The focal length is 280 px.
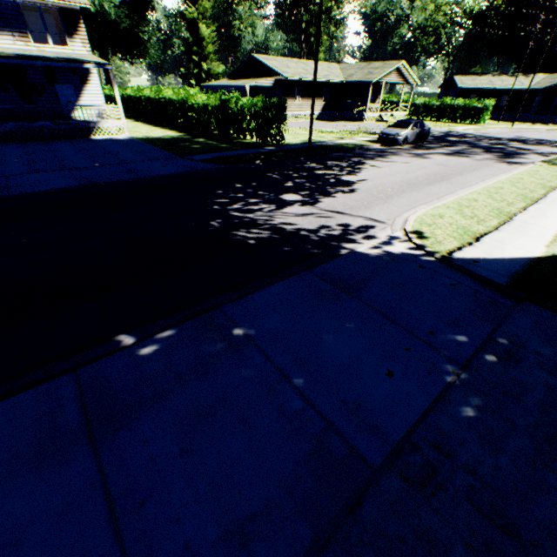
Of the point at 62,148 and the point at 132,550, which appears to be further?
the point at 62,148

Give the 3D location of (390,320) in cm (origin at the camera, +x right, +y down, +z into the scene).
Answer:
(187, 71, 466)

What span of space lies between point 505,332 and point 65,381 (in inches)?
257

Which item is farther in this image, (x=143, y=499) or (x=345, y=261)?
(x=345, y=261)

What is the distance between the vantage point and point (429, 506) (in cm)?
261

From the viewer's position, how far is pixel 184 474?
2.73m

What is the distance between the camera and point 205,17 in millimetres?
50406

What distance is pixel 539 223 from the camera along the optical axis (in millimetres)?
8375

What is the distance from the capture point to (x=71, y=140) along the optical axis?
1922 centimetres

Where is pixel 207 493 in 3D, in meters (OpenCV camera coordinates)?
(-0.67, 2.02, 2.62)

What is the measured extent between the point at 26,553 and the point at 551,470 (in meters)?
4.91

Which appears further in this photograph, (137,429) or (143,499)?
(137,429)

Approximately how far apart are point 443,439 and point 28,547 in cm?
399

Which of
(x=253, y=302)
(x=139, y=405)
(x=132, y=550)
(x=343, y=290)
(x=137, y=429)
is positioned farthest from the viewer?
(x=343, y=290)

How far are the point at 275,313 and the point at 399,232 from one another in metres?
4.90

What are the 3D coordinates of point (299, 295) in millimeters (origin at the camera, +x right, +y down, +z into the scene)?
(396, 315, 5172)

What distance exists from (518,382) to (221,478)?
3.99 m

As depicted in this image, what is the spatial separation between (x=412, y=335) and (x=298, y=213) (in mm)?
5431

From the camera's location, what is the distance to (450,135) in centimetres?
2720

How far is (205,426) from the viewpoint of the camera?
3109 mm

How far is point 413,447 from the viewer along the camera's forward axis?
9.98 feet

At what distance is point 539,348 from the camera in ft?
14.1

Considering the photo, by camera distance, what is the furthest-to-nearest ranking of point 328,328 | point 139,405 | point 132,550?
point 328,328 → point 139,405 → point 132,550
